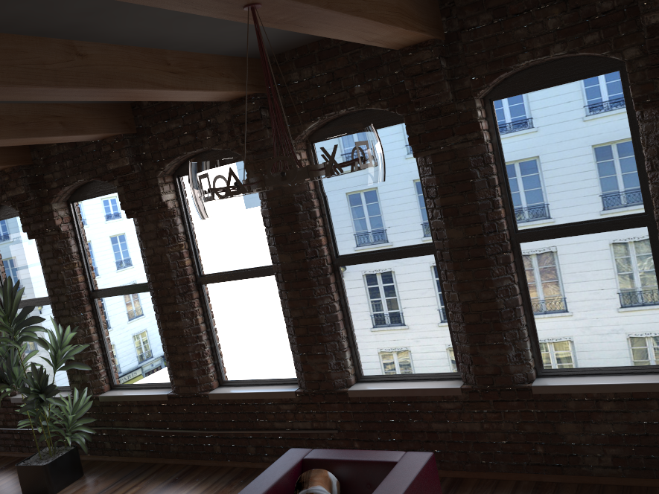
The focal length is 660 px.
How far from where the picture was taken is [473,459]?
492 cm

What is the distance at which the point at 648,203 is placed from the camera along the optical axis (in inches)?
163

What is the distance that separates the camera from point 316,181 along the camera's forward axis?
7.71 feet

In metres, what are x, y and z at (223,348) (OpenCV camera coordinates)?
(-0.97, 0.93, 6.12)

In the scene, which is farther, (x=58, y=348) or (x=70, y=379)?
(x=70, y=379)

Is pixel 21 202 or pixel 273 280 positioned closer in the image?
pixel 273 280

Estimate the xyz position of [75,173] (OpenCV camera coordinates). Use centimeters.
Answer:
(-244, -71, 635)

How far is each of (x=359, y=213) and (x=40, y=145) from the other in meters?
3.43

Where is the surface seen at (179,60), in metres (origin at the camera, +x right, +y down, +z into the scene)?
(-0.98, -1.22, 4.26)

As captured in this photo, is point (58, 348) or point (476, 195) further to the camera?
point (58, 348)

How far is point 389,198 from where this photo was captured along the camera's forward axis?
5.06 m

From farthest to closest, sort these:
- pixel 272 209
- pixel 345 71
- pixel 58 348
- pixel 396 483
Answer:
pixel 58 348, pixel 272 209, pixel 345 71, pixel 396 483

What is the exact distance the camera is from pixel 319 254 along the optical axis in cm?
529

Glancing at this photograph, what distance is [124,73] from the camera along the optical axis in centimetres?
384

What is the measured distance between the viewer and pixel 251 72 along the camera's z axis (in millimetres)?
4934

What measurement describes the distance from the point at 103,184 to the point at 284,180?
464cm

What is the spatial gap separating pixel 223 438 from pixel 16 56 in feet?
13.0

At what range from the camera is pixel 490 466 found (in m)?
4.87

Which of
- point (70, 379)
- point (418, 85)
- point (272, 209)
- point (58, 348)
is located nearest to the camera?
point (418, 85)

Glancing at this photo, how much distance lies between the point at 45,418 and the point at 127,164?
111 inches

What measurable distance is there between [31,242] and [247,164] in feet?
18.7

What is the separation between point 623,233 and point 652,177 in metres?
0.43

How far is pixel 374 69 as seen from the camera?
4655 millimetres
